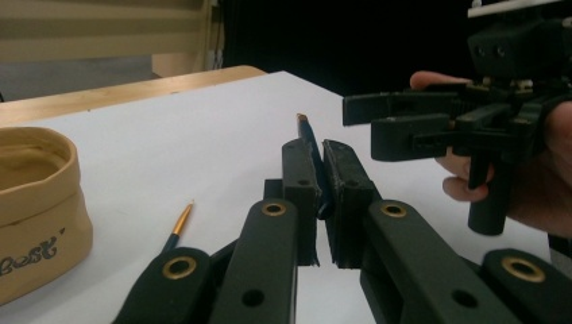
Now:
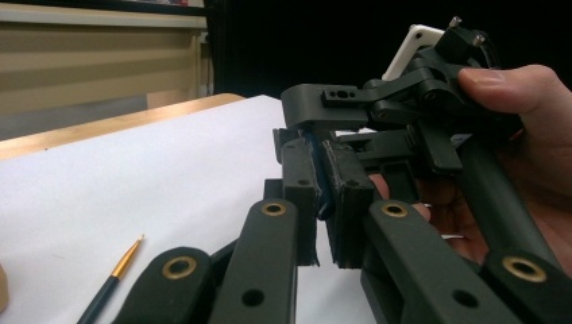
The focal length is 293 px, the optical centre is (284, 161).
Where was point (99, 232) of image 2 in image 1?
[152, 194]
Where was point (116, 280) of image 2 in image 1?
[177, 236]
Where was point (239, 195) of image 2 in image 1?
[272, 169]
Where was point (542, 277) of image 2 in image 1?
on the gripper
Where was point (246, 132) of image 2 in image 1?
[271, 109]
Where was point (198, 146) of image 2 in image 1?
[229, 119]
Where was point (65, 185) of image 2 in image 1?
[113, 147]
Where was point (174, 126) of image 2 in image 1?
[203, 96]
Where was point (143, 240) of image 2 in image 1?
[194, 205]
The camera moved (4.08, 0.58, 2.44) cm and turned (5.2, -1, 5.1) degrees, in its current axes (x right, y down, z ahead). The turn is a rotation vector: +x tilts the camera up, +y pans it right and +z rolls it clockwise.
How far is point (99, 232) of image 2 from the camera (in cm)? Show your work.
Match in image 1: (152, 194)
Lens distortion: small
With the camera's turn undone = (152, 194) rotated by (-5.2, 1, -5.1) degrees = (161, 232)
Shift in x = 161 - 99 = 62 px
Pixels from centre = 161 - 284 = -123 px
Depth = (focal length × move right - pixels from centre × move ahead) / shift = (293 × 4.08 - (-123) × 2.44) / 62 = (1195.44 - (-300.12)) / 62 = 1495.56 / 62 = 24.1 cm
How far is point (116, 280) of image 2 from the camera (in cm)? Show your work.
Match in image 1: (177, 236)
Lens distortion: small
With the camera's turn undone = (177, 236) rotated by (-5.2, 1, -5.1) degrees = (188, 274)
Shift in x = 188 - 116 = 72 px
Pixels from centre = 188 - 284 = -96 px
Depth = (focal length × move right - pixels from centre × move ahead) / shift = (293 × 4.08 - (-96) × 2.44) / 72 = (1195.44 - (-234.24)) / 72 = 1429.68 / 72 = 19.9 cm
